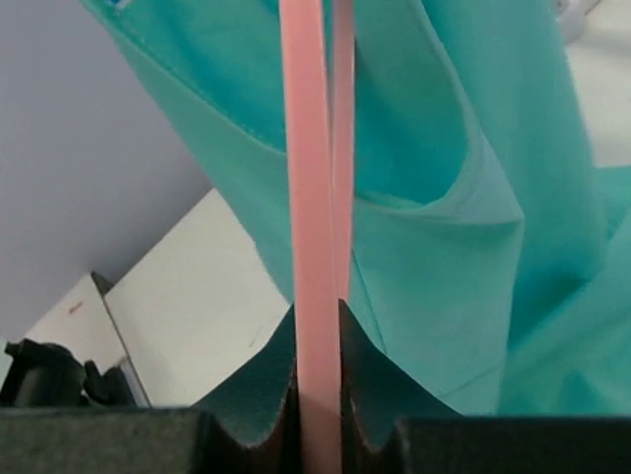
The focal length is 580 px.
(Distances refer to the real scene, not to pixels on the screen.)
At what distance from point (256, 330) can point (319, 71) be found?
48.7cm

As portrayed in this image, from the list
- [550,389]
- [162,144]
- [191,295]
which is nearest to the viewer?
[550,389]

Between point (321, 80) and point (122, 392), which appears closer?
point (321, 80)

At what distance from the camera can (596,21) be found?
1.841ft

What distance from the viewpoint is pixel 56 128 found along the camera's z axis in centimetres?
68.0

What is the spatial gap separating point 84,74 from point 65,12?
6.9 cm

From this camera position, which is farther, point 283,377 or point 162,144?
point 162,144

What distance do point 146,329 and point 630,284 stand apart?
49.3 centimetres

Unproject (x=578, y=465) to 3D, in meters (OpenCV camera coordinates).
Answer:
(0.015, 0.013, 0.032)

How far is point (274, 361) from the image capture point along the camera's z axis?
108mm

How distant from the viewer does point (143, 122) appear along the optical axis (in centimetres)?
72.7

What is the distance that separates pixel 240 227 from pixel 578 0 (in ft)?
1.41

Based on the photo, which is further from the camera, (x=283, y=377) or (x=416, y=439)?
(x=283, y=377)

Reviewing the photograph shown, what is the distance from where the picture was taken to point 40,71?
64.7 cm

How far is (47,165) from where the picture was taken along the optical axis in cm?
69.2

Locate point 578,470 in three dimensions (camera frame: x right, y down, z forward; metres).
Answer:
(0.015, 0.013, 0.032)

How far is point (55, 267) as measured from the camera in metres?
0.75

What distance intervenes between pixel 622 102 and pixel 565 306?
0.23 m

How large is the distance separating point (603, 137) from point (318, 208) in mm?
459

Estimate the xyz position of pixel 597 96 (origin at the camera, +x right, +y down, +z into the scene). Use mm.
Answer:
(250, -124, 504)

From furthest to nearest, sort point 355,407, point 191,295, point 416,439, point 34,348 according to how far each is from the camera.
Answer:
point 191,295
point 34,348
point 355,407
point 416,439

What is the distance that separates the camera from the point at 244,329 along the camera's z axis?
567 millimetres

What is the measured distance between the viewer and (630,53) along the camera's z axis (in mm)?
512
